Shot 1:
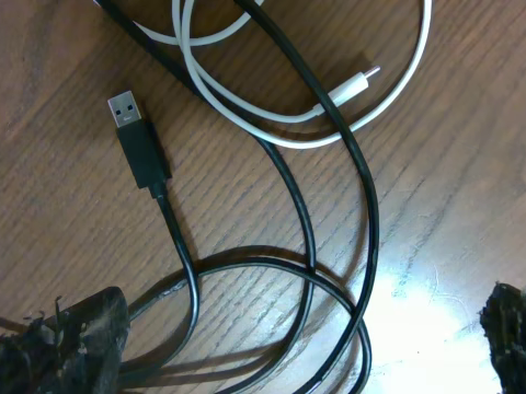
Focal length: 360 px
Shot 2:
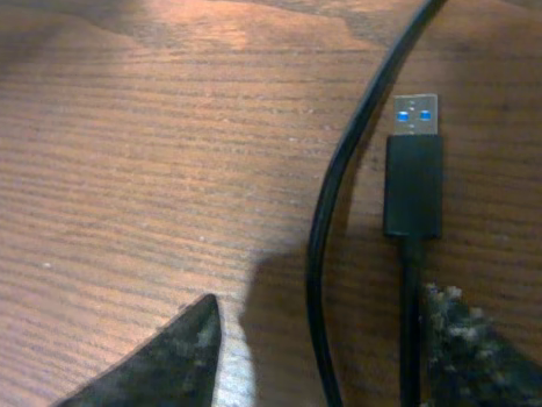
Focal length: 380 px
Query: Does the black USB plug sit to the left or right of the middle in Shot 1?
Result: left
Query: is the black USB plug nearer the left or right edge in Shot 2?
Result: right
